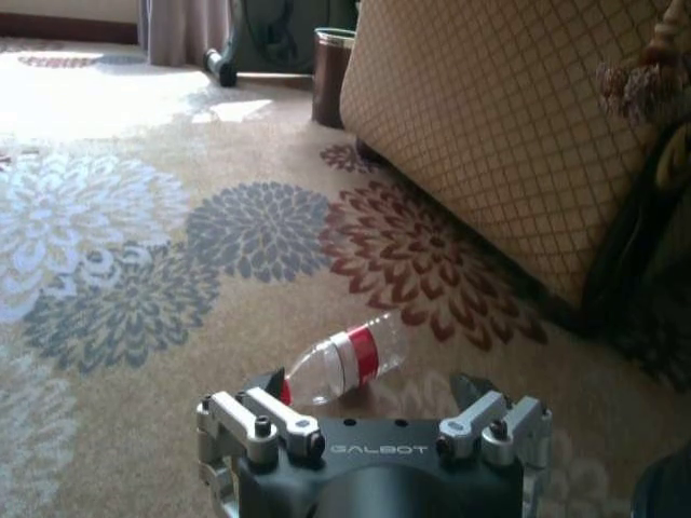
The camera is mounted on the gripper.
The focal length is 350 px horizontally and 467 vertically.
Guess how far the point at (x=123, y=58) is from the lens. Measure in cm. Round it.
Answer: Around 185 cm
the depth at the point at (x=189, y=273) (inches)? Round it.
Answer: Around 26 in
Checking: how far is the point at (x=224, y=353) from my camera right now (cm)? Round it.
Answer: Around 53 cm
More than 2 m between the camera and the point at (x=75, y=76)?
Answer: No
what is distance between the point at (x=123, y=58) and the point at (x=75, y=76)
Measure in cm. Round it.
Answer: Around 42 cm
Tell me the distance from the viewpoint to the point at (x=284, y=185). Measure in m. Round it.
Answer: Around 0.96 m
